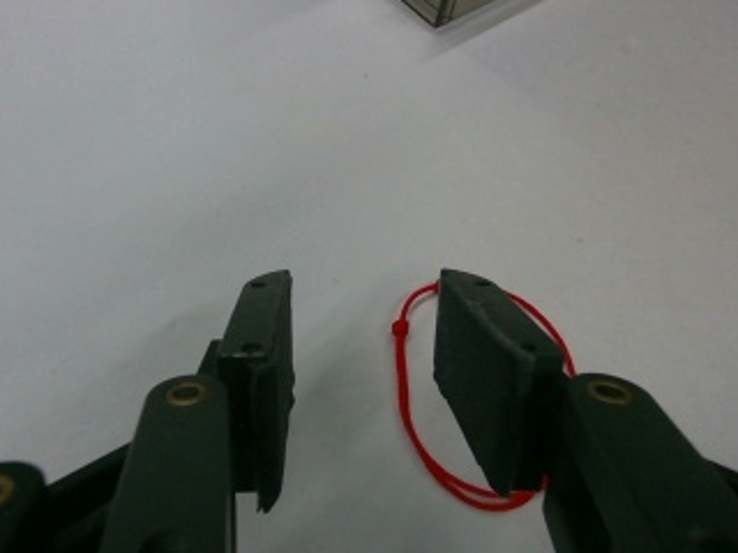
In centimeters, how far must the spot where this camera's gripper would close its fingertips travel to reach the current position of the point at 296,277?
3.3

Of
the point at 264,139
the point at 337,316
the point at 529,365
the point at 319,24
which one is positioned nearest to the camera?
the point at 529,365

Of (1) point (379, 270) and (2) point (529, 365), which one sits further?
(1) point (379, 270)

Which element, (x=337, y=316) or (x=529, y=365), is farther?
(x=337, y=316)

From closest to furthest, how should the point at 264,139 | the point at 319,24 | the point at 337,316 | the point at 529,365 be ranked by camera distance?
the point at 529,365 < the point at 337,316 < the point at 264,139 < the point at 319,24

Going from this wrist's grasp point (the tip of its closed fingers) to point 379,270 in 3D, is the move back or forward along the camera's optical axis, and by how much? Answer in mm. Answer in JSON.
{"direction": "forward", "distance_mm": 29}

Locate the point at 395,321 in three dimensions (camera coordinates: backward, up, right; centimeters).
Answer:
(-13.5, -1.2, 0.7)

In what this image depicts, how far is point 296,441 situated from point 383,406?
0.075ft

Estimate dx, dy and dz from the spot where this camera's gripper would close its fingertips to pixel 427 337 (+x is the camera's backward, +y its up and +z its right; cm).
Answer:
(-2.1, -0.9, 1.6)

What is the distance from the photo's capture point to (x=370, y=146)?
0.542ft

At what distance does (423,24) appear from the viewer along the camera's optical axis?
0.197m

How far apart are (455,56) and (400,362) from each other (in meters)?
0.123

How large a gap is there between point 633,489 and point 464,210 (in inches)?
4.32

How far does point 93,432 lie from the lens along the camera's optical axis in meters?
0.114

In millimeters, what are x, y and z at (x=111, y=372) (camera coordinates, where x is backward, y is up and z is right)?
(-121, -24, -65)

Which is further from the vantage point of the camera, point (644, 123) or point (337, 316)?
point (644, 123)

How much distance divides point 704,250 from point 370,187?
0.332ft

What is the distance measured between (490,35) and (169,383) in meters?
0.185

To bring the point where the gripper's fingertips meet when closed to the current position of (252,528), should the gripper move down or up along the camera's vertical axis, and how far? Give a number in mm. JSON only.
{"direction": "down", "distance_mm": 48}

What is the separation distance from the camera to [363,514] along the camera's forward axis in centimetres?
11.2

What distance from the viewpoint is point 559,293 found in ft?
0.476

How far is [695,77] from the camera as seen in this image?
0.640ft

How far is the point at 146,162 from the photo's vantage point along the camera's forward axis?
0.504ft

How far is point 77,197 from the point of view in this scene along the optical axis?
0.145 meters

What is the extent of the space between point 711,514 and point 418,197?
11.7 centimetres

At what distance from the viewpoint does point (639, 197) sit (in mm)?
165

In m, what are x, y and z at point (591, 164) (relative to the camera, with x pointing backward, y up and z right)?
(-0.170, 0.037, 0.072)
